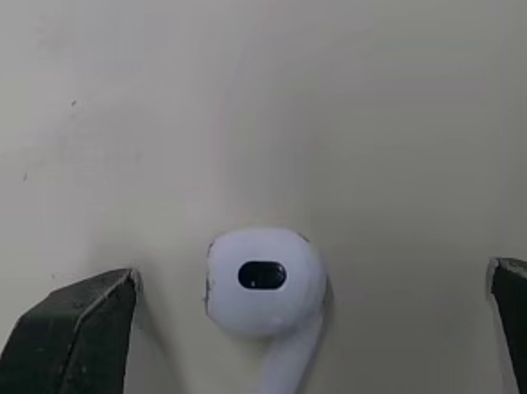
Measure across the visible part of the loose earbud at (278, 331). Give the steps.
Real size ≈ 1.5 cm
Edges: (226, 331), (321, 331)
Size in the image = 321 − 226 = 95 px
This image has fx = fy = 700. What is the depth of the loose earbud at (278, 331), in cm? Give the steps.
Distance = focal length × real size ÷ size in the image = 700 × 1.5 ÷ 95 = 11.1 cm
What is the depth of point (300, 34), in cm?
10.8
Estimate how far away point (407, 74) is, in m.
0.110
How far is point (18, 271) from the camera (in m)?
0.113
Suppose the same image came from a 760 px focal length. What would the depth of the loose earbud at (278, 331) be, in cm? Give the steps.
Distance = focal length × real size ÷ size in the image = 760 × 1.5 ÷ 95 = 12.0 cm
